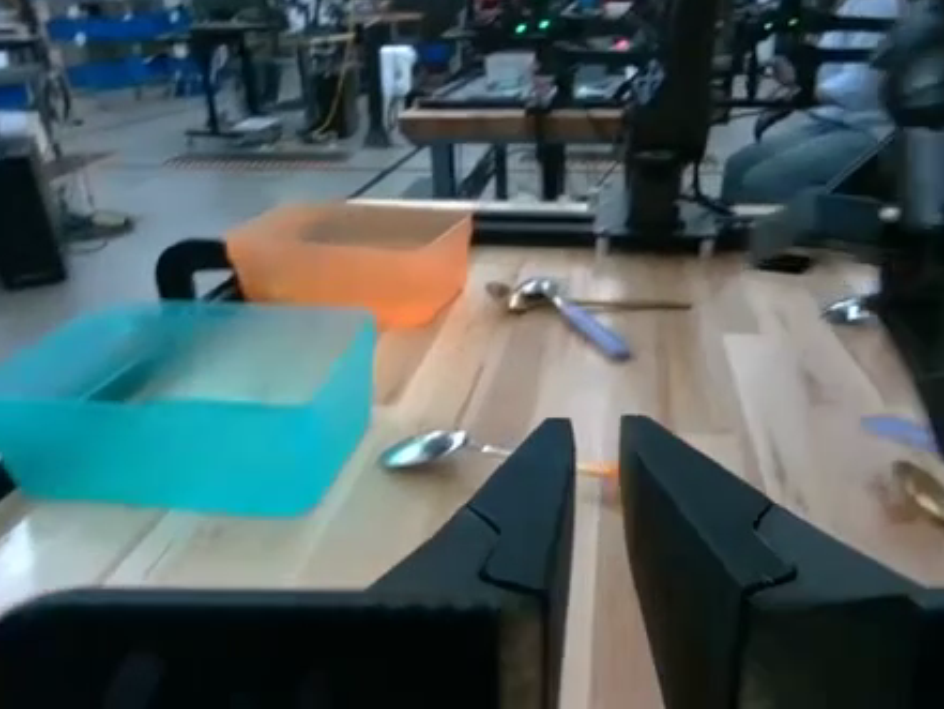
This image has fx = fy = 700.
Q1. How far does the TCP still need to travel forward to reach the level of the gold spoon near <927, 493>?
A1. 202mm.

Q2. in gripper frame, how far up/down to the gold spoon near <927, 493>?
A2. Down by 141mm.

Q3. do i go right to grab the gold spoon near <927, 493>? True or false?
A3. True.

